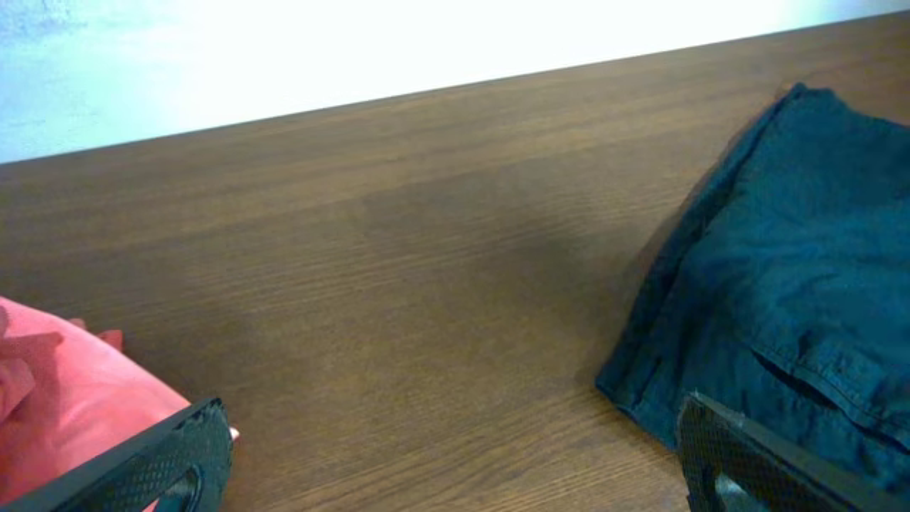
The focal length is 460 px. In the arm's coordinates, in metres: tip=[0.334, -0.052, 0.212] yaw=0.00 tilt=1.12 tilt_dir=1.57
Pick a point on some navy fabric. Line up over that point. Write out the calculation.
Navy fabric: pixel (769, 326)
Where the gripper would land: below the picture
Gap right in the picture ≈ 0.235 m
Gap up in the picture ≈ 0.138 m
Picture right, in the arm's axes = (cos(yaw), sin(yaw)) = (cos(0.00), sin(0.00)) = (1.000, 0.000)
Picture up, in the arm's axes = (-sin(yaw), cos(yaw)) = (0.000, 1.000)
Move = gap right * picture right + gap up * picture up = 0.235 * (1.000, 0.000) + 0.138 * (0.000, 1.000) = (0.235, 0.138) m
New position = tip + move = (0.334, -0.052) + (0.235, 0.138) = (0.569, 0.086) m
Length of the move = sqrt(0.235^2 + 0.138^2) = 0.273 m
Lined up to begin with (within 0.02 m)? 0.273 >= 0.02, so no
